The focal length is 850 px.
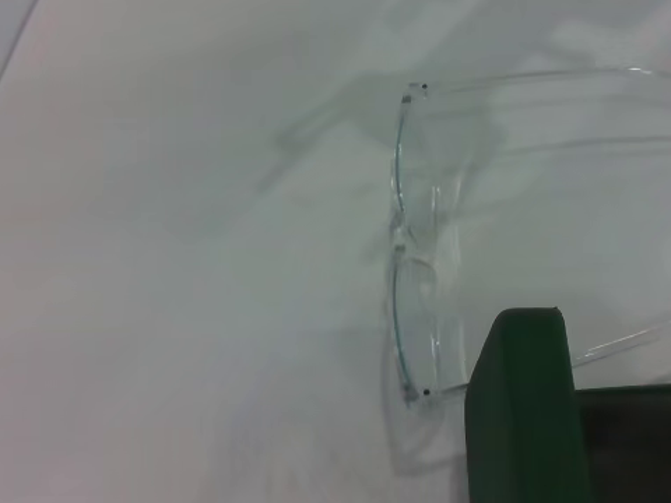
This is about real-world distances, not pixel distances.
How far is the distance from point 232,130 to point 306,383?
16.1 cm

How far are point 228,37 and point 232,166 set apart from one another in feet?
0.336

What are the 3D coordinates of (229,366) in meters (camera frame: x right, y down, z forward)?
(-0.045, 0.050, 0.370)

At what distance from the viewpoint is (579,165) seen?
36.5 centimetres

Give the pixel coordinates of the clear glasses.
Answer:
[414, 267]

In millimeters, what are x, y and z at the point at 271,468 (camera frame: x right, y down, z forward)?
(-25, 85, 336)

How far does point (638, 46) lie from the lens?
391 millimetres

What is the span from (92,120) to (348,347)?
0.763 ft

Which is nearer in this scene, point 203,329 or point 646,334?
point 646,334

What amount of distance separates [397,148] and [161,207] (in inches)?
4.94

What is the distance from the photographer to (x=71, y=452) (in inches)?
14.68

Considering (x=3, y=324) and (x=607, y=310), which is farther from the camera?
(x=3, y=324)

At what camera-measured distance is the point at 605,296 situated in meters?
0.328

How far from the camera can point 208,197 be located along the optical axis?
1.412ft

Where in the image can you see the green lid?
(519, 449)

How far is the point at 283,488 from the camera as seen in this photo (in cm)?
33.0

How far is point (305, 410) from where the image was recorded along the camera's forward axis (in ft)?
1.134

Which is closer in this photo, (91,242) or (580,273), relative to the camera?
(580,273)

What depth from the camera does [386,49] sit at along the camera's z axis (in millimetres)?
448
